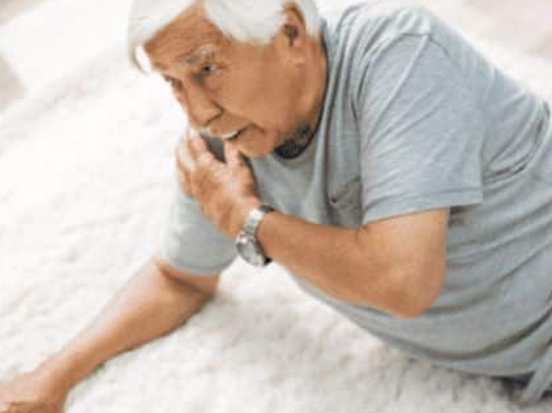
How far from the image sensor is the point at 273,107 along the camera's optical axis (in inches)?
40.3

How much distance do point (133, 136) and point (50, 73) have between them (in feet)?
0.93

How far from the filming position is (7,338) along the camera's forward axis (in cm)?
153

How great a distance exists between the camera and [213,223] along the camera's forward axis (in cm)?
123

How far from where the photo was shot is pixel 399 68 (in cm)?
101

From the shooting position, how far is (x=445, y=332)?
4.17ft

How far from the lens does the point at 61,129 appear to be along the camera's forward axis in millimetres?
1893

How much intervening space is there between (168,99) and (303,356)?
671 millimetres

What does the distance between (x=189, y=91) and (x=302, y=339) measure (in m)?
0.60

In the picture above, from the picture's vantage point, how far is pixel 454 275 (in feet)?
3.91

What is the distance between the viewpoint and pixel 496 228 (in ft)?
3.76

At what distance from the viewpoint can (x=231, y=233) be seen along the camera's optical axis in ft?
3.64

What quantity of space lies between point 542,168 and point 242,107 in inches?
14.2

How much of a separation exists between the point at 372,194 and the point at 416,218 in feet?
0.17

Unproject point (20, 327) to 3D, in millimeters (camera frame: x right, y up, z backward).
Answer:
(-369, -176, -1545)

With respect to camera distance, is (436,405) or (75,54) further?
(75,54)

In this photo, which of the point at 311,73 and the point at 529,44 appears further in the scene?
the point at 529,44

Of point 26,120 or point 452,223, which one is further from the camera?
point 26,120

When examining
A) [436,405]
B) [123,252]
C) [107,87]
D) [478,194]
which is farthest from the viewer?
[107,87]

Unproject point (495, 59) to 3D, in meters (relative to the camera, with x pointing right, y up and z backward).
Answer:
(0.44, 0.30, -2.01)

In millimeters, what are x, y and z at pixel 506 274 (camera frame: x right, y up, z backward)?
(272, -80, -1188)

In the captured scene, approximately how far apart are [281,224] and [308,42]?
0.63 feet

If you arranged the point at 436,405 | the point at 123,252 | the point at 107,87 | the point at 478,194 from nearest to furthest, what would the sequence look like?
the point at 478,194 < the point at 436,405 < the point at 123,252 < the point at 107,87
